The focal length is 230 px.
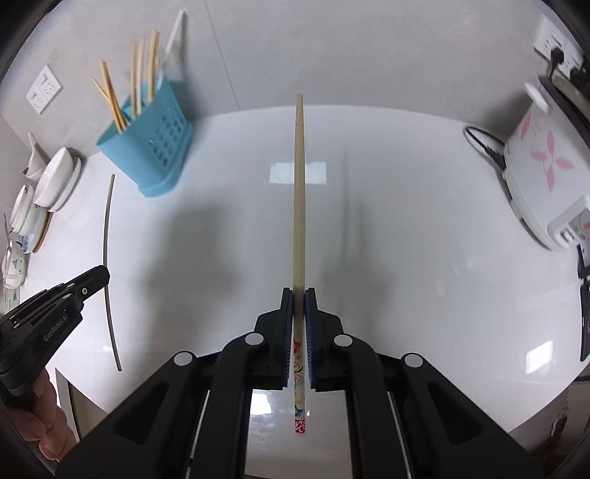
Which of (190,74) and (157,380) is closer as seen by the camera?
(157,380)

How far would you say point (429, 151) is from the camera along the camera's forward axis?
0.949ft

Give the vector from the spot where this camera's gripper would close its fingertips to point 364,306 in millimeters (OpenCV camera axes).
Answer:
(66, 32, 92)

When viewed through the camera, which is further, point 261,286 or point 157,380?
point 261,286

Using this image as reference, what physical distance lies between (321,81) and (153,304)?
0.404 m

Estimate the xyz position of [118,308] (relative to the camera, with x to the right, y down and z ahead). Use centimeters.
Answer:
(-26.2, 9.8, 24.0)

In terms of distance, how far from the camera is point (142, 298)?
0.243 meters

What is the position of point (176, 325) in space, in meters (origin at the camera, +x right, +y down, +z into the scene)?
(-0.147, 0.101, 0.228)

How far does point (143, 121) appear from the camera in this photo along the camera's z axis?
21.1 centimetres

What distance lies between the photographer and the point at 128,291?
0.815 feet

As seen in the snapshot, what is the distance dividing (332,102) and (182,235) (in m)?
0.316

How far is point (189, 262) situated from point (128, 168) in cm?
16.5

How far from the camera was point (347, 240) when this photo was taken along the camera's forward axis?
0.818ft

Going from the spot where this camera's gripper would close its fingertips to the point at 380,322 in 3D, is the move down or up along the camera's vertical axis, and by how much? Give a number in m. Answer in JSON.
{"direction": "down", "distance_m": 0.048}

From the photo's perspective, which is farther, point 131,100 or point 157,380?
point 131,100

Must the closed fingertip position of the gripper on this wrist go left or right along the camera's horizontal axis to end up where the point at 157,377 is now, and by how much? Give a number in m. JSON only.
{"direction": "left", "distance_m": 0.048}

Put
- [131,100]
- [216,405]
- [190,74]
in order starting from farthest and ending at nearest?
[190,74] → [131,100] → [216,405]

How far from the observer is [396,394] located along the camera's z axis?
6.2 cm

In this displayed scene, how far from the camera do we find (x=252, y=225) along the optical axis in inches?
10.49

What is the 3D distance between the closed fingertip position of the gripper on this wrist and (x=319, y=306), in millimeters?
103

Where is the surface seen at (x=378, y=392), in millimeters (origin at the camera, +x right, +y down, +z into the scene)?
(23, 45, 53)

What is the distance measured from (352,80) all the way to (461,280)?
0.326 meters

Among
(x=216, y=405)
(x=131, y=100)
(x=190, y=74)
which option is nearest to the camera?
(x=216, y=405)

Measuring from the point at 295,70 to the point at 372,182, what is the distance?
211 millimetres

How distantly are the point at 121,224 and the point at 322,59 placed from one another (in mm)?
411

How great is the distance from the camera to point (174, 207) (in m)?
0.290

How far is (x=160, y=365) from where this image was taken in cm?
21.0
